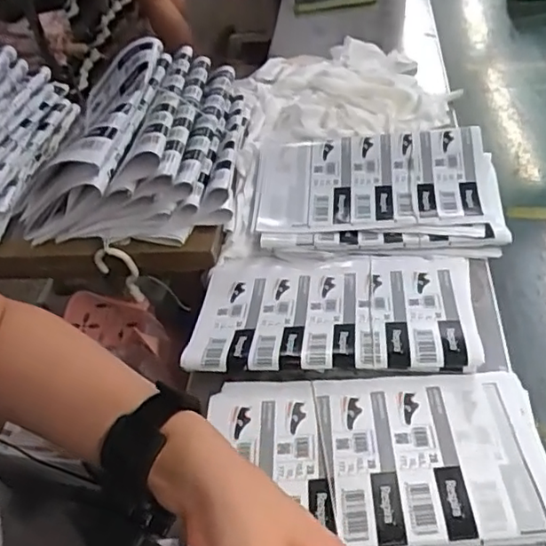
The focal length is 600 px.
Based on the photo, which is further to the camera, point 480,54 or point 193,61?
point 480,54

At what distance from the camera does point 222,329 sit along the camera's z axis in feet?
1.726

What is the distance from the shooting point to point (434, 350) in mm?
466

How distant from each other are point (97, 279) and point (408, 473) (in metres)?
0.383

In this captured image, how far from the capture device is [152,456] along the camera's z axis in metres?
0.346

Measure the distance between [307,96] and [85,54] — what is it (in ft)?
4.854

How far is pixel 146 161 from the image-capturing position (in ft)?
1.841

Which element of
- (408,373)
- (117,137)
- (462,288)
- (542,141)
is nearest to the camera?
(408,373)

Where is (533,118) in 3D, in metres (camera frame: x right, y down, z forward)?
(0.370, -0.220, 0.841)

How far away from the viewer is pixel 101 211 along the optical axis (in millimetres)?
603

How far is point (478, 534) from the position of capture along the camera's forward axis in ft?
1.179

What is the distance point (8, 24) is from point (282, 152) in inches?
62.10

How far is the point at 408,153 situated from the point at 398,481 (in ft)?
1.226

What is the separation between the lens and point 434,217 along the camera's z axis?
0.584 meters

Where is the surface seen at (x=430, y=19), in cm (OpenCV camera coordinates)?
(27.6, -44.5, 104.8)

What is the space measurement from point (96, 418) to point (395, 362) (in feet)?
0.749

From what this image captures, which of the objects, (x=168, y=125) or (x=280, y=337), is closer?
(x=280, y=337)

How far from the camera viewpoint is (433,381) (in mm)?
467

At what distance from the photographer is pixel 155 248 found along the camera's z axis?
23.91 inches

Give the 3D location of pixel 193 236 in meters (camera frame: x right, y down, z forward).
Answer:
(-0.079, -0.036, 0.600)

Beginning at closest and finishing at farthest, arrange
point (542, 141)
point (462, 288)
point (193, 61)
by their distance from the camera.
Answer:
point (462, 288), point (193, 61), point (542, 141)

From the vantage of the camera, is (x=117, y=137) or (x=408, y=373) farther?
(x=117, y=137)

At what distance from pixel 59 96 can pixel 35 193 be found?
0.219 metres
